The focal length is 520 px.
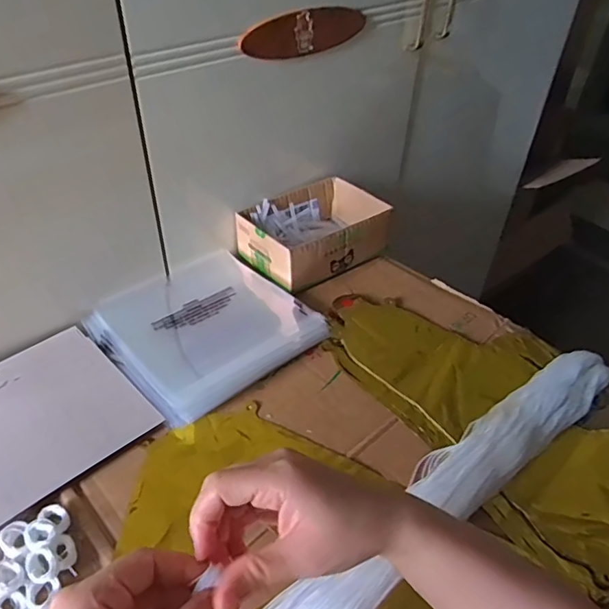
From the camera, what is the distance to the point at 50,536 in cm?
42.1

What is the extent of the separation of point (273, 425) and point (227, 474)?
26.8 cm

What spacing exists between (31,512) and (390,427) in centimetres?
33.8

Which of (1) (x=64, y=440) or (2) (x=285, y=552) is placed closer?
(2) (x=285, y=552)

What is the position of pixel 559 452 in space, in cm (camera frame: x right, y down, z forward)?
(25.2, 14.7, 51.8)

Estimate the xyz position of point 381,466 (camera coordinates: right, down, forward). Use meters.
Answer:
(0.074, 0.155, 0.499)

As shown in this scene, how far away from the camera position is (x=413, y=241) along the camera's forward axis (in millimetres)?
1379

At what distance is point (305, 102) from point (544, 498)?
1.974 ft

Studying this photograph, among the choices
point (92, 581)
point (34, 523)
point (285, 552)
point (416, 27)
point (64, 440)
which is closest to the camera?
point (92, 581)

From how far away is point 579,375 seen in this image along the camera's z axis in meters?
0.59

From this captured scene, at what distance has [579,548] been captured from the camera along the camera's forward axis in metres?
0.46

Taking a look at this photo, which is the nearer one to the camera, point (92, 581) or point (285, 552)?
point (92, 581)

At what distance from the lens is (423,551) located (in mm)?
289

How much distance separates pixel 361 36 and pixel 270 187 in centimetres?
24.6

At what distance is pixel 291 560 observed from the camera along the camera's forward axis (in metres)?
0.26

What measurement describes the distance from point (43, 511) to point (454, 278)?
3.969 ft

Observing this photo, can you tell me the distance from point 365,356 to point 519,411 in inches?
6.82

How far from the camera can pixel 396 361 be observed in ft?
1.98

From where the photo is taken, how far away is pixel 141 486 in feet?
1.55

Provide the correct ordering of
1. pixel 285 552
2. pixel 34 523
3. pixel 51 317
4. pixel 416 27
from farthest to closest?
pixel 416 27 > pixel 51 317 > pixel 34 523 > pixel 285 552

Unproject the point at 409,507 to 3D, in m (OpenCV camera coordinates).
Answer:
(0.060, 0.116, 0.295)

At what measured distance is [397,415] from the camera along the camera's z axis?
1.783ft
